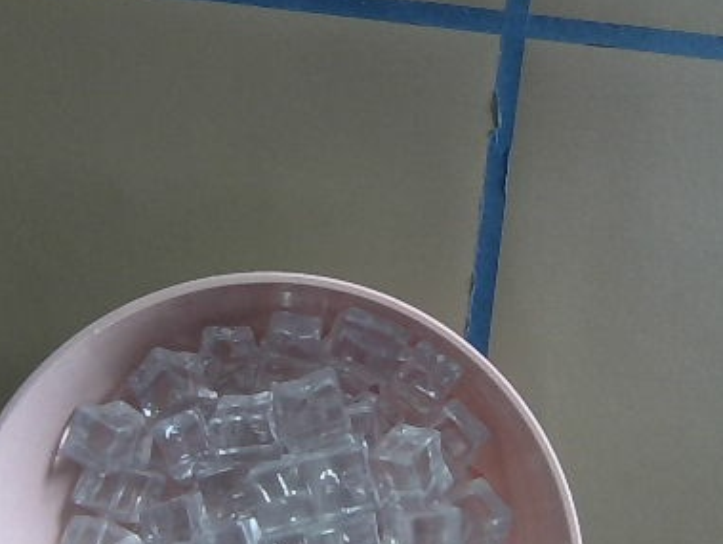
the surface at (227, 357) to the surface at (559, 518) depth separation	0.049 metres
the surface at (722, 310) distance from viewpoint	0.375 metres
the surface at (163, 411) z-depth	0.329 metres
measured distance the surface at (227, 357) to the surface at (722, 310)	0.210 metres
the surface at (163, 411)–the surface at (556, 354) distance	0.165 metres
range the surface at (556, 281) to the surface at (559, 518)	0.121 metres
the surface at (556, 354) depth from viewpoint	0.376 metres
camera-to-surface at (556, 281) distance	0.376 metres
